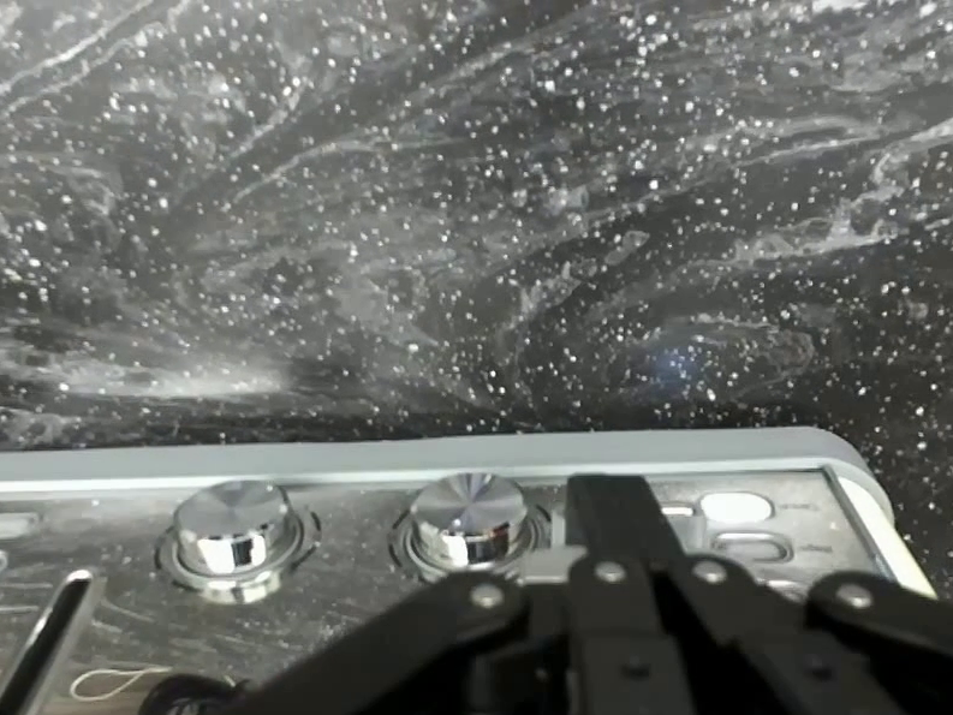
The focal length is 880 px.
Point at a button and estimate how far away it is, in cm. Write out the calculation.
Location: (722, 506)
Edge pixels: (700, 507), (773, 507)
Apparent span = 773 - 700 = 73 px
Real span ≈ 1.7 cm
Distance = focal length · real span / apparent span = 880 · 1.7 / 73 = 20.5 cm
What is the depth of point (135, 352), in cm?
25.1
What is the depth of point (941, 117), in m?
0.211
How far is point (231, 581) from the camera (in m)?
0.201
